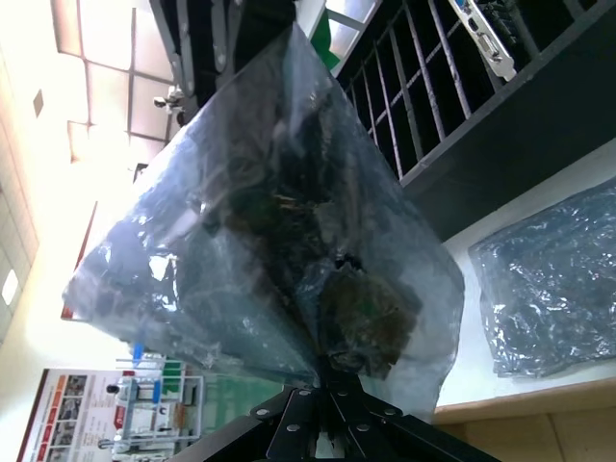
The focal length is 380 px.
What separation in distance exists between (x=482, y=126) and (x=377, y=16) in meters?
0.34

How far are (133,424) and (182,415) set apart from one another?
2.331ft

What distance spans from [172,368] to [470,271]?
648.6cm

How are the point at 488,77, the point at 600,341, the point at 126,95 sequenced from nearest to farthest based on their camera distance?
the point at 600,341 < the point at 488,77 < the point at 126,95

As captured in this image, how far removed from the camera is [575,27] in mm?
292

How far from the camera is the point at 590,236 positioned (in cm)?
37.0

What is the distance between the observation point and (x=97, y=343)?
6.56m

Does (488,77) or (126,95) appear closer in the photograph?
(488,77)

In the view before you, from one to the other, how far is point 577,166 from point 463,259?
7.06 inches

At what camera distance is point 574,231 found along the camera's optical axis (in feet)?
1.26

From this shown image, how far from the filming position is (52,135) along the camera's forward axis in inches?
263.98

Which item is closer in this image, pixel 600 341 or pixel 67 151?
pixel 600 341

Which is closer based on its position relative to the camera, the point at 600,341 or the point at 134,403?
the point at 600,341

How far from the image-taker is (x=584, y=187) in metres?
0.39

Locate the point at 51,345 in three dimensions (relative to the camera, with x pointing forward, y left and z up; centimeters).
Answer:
(631.0, 428.9, -195.8)

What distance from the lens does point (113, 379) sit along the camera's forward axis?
20.909 ft

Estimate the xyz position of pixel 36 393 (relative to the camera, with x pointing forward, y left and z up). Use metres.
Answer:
(5.960, 4.298, -2.618)

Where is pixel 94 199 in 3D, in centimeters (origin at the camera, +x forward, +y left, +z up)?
(758.3, 425.6, 59.5)

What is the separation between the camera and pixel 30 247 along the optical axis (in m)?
6.54

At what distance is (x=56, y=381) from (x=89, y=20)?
5818 mm

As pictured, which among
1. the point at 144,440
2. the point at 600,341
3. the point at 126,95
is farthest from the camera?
the point at 126,95

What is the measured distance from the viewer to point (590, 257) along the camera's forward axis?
1.202 feet

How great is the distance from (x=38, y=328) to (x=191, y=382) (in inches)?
110.17
